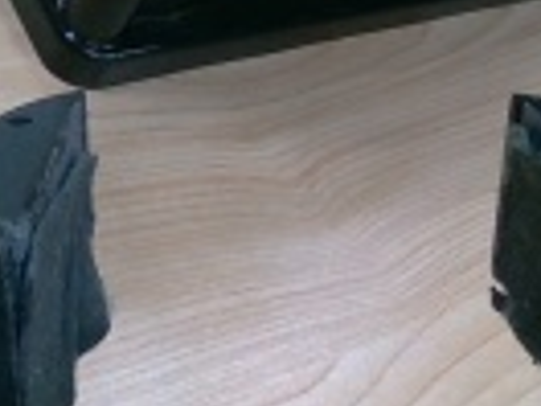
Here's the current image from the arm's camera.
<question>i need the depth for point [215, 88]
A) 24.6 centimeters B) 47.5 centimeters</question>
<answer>A) 24.6 centimeters</answer>
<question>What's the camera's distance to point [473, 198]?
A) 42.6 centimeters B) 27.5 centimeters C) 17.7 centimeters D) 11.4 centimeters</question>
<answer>B) 27.5 centimeters</answer>
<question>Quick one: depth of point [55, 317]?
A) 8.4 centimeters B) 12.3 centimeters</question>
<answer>A) 8.4 centimeters</answer>
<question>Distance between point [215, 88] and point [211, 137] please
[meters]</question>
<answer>0.017 meters</answer>
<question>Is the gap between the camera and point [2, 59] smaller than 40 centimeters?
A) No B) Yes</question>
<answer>B) Yes</answer>
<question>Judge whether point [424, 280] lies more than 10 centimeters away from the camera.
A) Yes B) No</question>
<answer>A) Yes</answer>
